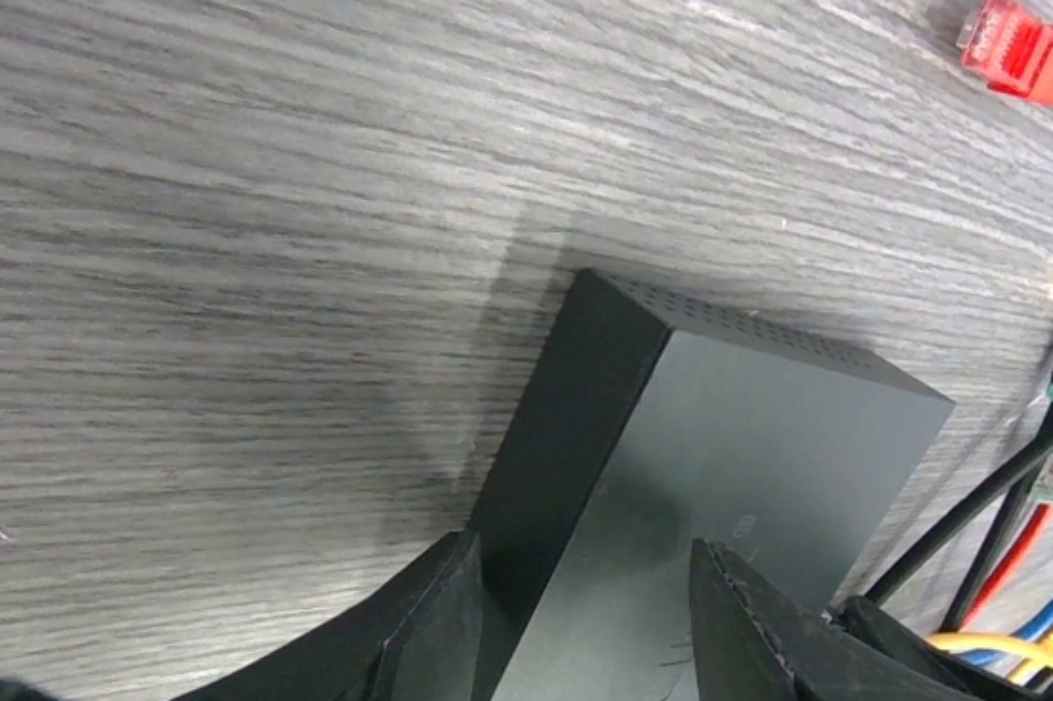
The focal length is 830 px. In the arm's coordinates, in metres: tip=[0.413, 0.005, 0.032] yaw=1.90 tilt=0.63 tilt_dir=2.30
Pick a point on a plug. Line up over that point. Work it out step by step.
Plug: at (1021, 54)
Spot straight below the gripper: (580, 547)
Gap right in the image: about 0.106 m
Gap up in the image: about 0.071 m
Image right, in the arm's axes = (cos(yaw), sin(yaw)) = (cos(1.90), sin(1.90)) = (-0.323, 0.946)
Image up, in the arm's axes = (-sin(yaw), cos(yaw)) = (-0.946, -0.323)
Move = gap right * image right + gap up * image up = 0.106 * (-0.323, 0.946) + 0.071 * (-0.946, -0.323) = (-0.101, 0.077) m
Goal = tip + move = (0.413, 0.005) + (-0.101, 0.077) = (0.312, 0.082) m
Length of the move = sqrt((-0.101)^2 + 0.077^2) = 0.127 m
Lined up to begin with (within 0.02 m)? 0.127 >= 0.02, so no
